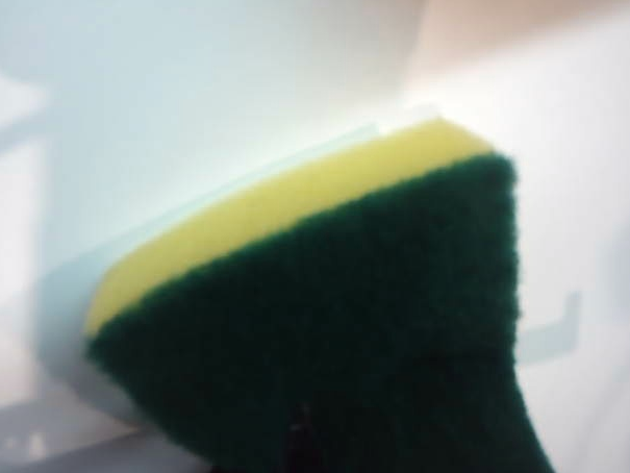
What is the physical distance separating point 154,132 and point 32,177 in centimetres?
2.1

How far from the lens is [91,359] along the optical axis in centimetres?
9.0

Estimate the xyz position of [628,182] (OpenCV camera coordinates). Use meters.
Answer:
(0.083, -0.014, 0.125)

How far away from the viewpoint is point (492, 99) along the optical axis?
10.7 cm

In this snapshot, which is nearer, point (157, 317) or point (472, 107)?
point (157, 317)

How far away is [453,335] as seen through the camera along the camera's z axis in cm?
9.2

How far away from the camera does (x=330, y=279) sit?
0.254 ft

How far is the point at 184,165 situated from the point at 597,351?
122 mm

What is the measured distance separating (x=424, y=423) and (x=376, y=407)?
11 millimetres

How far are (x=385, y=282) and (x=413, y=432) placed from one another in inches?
1.18

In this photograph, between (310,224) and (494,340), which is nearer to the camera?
(310,224)

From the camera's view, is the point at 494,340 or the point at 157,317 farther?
the point at 494,340

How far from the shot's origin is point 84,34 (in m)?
0.079

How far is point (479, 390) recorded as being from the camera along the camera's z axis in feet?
0.309

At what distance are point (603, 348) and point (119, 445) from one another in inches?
5.00

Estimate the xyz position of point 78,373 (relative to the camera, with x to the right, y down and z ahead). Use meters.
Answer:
(-0.044, 0.026, 0.090)

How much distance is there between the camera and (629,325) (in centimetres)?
13.6

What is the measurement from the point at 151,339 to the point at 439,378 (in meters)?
0.054

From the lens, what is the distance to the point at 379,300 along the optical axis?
0.265 feet

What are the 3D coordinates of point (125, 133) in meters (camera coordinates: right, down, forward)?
(-0.033, -0.018, 0.084)

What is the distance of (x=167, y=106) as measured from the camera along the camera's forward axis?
0.280ft
